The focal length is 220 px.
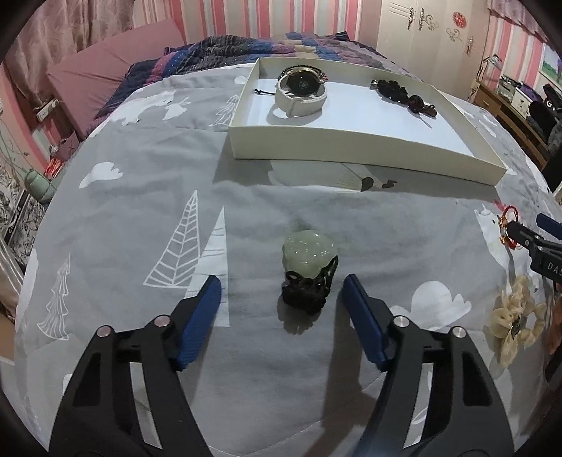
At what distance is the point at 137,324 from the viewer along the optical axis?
0.10 metres

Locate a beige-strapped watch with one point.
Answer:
(302, 95)

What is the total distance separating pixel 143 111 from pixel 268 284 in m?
0.33

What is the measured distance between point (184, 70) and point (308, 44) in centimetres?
105.4

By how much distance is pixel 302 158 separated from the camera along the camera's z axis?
178 mm

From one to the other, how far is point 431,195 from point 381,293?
11.2cm

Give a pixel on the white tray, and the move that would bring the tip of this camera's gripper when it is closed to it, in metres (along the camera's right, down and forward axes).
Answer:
(351, 141), offset (0.057, -0.101, 0.029)

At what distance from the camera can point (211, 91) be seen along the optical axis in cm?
27.4

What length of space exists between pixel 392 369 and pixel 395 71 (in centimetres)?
161.3

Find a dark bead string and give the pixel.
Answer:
(400, 93)

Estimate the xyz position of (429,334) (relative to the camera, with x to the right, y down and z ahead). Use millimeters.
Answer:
(60, 44, 64)

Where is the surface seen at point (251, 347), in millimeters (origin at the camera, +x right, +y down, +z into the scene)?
(-16, 67, 104)

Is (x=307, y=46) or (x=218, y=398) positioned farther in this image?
(x=307, y=46)

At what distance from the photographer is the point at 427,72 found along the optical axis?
164.3 centimetres

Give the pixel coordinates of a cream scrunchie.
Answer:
(516, 316)

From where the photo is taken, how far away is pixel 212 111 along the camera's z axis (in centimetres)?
23.5

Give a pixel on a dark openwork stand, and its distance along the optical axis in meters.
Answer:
(305,295), 0.109 meters

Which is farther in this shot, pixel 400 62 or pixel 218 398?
pixel 400 62

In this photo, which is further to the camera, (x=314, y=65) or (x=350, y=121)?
(x=314, y=65)

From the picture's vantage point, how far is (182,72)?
1.05m

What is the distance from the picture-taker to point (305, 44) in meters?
1.37

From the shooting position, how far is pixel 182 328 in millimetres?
69
